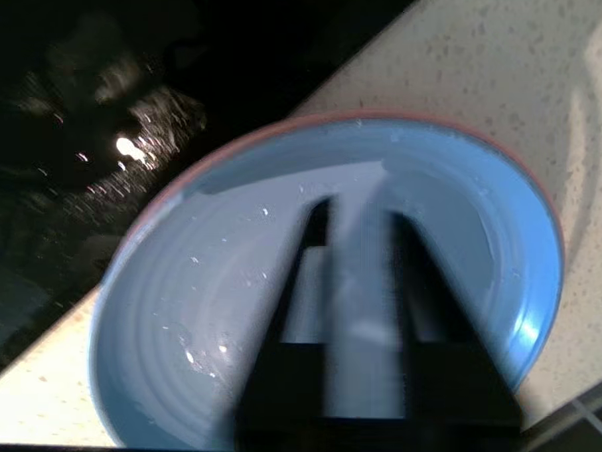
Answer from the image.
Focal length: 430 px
[request] Figure out whether the blue plate located at <212, 304> or the black cooktop located at <25, 157> is nearer the camera.
1: the blue plate 2: the black cooktop
[reply] 2: the black cooktop
[request] What's the depth to the spot at pixel <9, 265>?
1: 0.697 m 2: 0.083 m 3: 0.344 m 4: 0.169 m
[reply] 4: 0.169 m
[request] Which is nearer to us in this shot, the spot at pixel <478, 84> or the spot at pixel <492, 315>?
1: the spot at pixel <492, 315> 2: the spot at pixel <478, 84>
[reply] 2: the spot at pixel <478, 84>
[request] The spot at pixel <567, 10> — depth?
1: 0.240 m 2: 0.156 m
[reply] 2: 0.156 m
[request] depth of the spot at pixel <10, 290>
1: 0.616 m 2: 0.175 m 3: 0.328 m
[reply] 2: 0.175 m
[request] Given 0.4 m, is the spot at pixel <539, 286> nearer the camera than that?
1: No 2: Yes
[reply] 2: Yes
[request] Could you work out the distance between the black cooktop located at <25, 157> and the blue plate located at <212, 304>?
1: 0.176 m 2: 0.040 m 3: 0.084 m 4: 0.019 m
[reply] 3: 0.084 m
